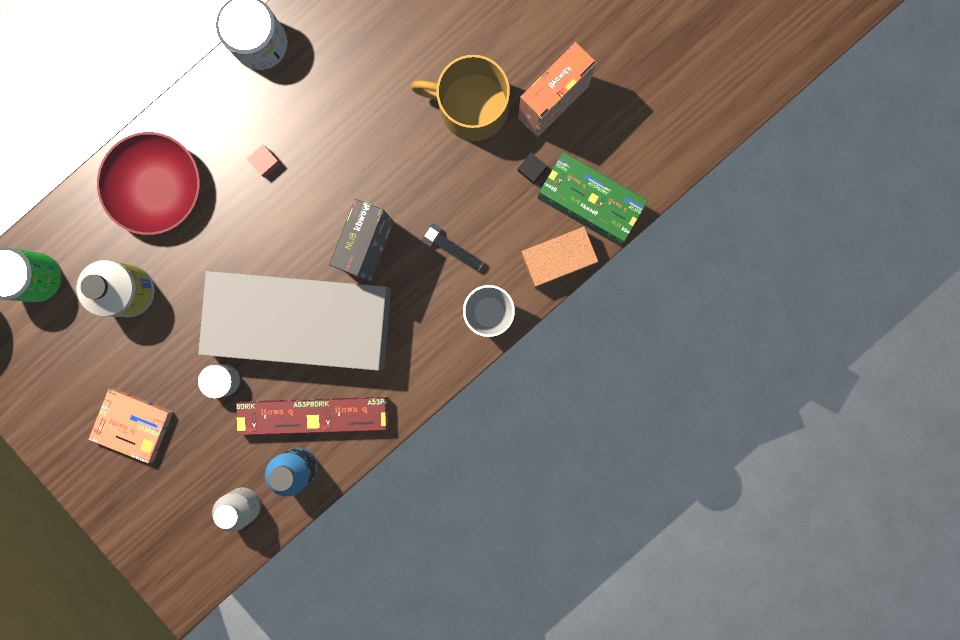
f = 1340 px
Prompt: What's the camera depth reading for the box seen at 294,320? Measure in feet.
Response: 5.6 feet

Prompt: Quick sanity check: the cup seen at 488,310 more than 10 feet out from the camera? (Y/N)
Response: N

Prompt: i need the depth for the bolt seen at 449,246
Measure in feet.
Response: 5.8 feet

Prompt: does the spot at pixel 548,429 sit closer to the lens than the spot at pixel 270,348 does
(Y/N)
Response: N

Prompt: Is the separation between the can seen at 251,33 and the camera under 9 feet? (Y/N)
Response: Y

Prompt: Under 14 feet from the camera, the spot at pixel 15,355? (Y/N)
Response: Y

